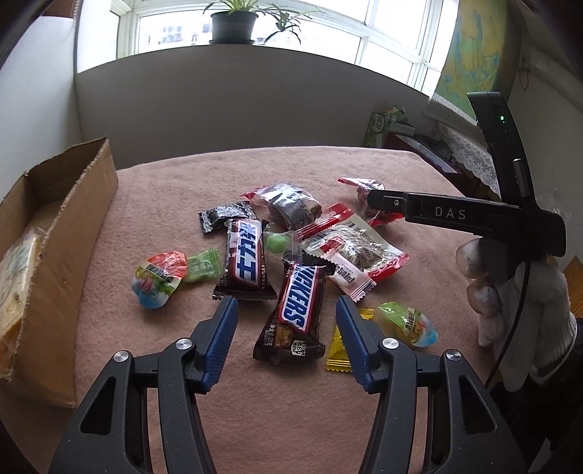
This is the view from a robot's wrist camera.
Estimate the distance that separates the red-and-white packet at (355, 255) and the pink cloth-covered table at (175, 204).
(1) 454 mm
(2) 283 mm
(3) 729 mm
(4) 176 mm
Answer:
(4)
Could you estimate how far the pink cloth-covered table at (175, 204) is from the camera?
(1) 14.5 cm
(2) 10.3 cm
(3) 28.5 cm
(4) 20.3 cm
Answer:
(4)
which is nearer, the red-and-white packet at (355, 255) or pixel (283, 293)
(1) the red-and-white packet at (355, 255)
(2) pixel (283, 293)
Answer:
(2)
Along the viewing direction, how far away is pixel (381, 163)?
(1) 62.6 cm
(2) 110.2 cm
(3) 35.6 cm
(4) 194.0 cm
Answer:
(3)
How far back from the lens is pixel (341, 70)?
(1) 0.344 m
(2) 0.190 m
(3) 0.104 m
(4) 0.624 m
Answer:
(4)
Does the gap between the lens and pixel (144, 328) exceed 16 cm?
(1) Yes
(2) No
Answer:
(2)
